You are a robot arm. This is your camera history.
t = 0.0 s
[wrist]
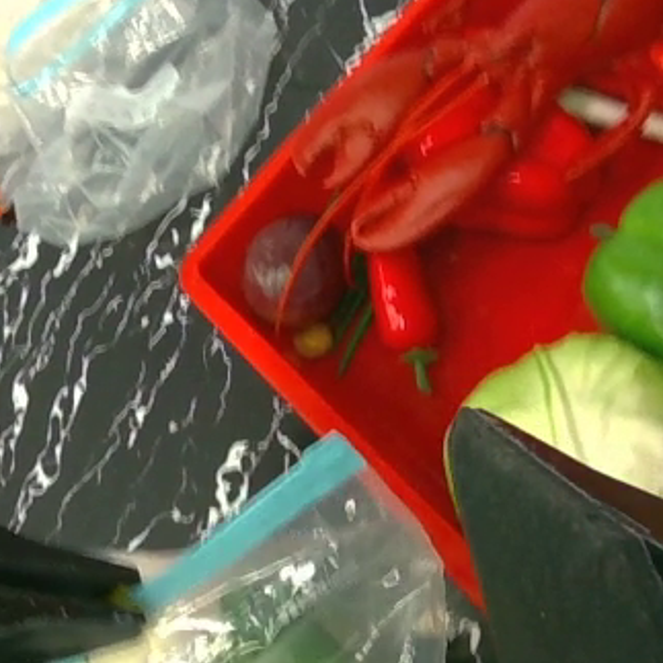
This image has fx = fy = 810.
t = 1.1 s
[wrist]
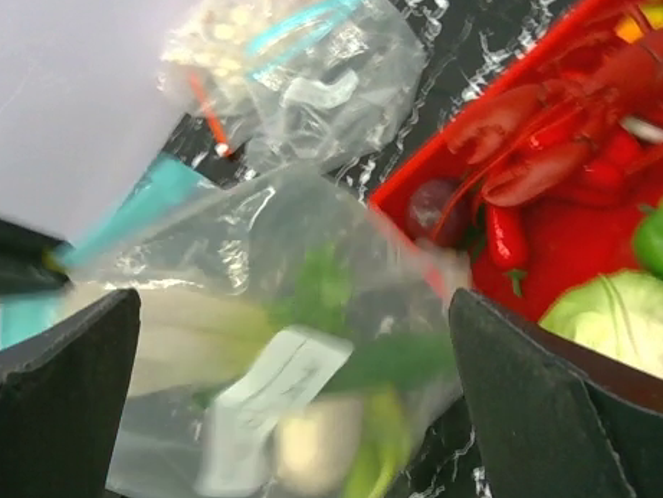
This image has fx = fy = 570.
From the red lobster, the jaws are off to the left as seen in the photo.
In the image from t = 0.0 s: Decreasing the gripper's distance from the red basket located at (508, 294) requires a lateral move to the right.
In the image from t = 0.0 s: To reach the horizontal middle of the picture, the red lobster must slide left.
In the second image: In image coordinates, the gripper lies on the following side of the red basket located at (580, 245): left.
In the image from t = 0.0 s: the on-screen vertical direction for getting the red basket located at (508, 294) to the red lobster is up
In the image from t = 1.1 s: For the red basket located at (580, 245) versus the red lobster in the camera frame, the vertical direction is down.
